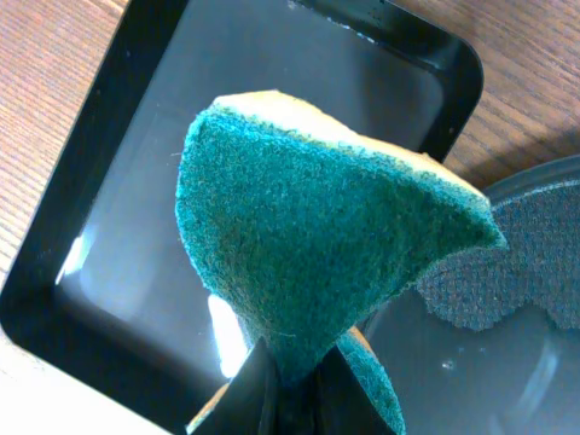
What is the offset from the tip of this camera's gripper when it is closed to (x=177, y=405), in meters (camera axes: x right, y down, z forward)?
(-0.075, 0.090, 0.162)

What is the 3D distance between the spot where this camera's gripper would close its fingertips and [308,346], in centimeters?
1.9

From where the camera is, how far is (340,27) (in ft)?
0.78

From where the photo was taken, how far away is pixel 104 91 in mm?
224

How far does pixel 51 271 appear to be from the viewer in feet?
0.86

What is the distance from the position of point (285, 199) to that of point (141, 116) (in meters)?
0.21

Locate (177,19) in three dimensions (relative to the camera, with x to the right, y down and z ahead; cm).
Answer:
(-7.1, -12.4, 24.5)

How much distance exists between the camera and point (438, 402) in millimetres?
254

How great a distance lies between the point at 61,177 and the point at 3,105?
0.292ft

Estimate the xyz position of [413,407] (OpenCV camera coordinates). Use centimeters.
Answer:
(8.2, 12.6, 25.6)

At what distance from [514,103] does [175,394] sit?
11.25 inches

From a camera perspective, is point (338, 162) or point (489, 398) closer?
point (338, 162)

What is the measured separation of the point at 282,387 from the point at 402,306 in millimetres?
186

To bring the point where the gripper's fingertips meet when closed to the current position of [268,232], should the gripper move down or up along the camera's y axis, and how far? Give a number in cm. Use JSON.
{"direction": "up", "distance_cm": 3.1}

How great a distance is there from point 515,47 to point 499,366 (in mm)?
198

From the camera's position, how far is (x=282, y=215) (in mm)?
75

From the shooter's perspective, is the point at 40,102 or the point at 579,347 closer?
the point at 579,347

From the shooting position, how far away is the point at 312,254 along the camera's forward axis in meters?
0.07

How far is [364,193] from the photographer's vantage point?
0.07m

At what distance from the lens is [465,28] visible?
232mm

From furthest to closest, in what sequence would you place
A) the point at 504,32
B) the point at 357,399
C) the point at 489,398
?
the point at 489,398
the point at 504,32
the point at 357,399

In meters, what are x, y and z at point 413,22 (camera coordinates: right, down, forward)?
(0.064, -0.101, 0.202)

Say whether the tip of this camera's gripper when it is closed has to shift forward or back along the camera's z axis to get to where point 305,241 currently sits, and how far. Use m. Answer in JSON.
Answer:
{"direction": "back", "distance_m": 0.021}

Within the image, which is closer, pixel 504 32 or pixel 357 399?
pixel 357 399

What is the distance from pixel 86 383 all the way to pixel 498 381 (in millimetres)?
258

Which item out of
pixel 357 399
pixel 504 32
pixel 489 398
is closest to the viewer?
pixel 357 399

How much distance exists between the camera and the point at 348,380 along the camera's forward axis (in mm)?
70
